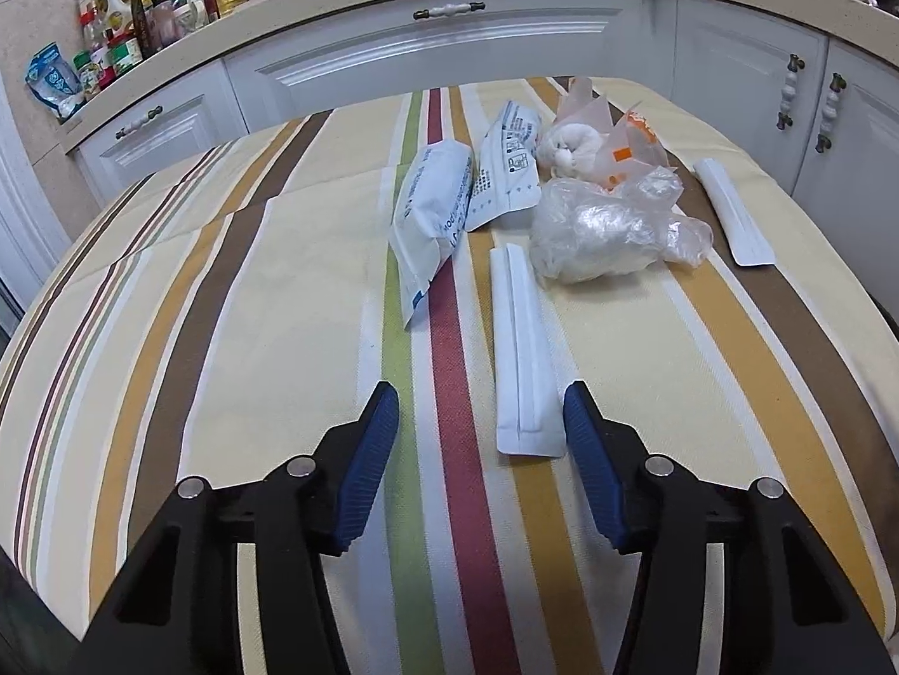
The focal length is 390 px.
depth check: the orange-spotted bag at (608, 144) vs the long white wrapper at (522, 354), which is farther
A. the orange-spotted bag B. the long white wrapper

A. the orange-spotted bag

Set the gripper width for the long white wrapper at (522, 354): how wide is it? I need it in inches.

0.8 in

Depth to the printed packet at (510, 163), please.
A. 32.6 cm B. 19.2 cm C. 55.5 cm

B. 19.2 cm

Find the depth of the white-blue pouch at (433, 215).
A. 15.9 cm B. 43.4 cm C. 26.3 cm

A. 15.9 cm

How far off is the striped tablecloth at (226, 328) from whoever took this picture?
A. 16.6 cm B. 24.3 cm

A. 16.6 cm

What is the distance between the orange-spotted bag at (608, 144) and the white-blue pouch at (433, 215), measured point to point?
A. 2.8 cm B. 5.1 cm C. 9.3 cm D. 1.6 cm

C. 9.3 cm

